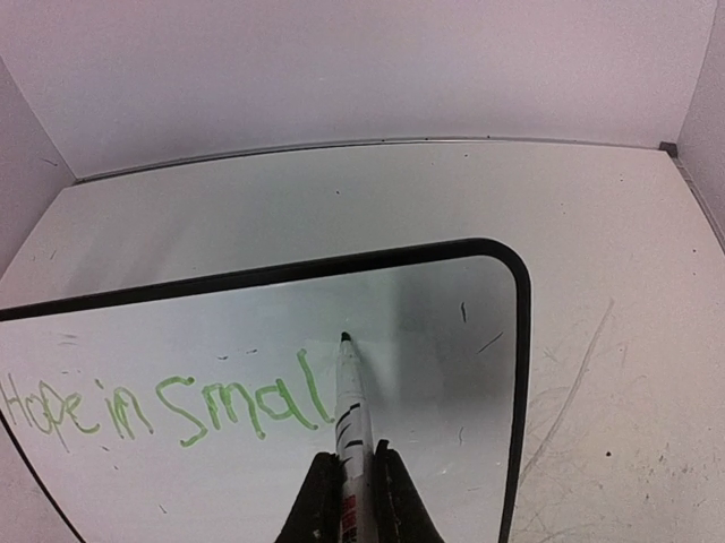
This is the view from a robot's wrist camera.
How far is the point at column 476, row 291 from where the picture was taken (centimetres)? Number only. 13.7
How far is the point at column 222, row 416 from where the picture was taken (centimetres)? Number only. 15.3
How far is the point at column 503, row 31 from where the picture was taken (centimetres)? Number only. 38.9
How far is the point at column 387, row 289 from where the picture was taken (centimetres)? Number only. 13.7
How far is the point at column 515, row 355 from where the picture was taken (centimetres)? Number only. 14.3
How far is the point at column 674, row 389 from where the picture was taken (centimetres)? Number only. 24.3
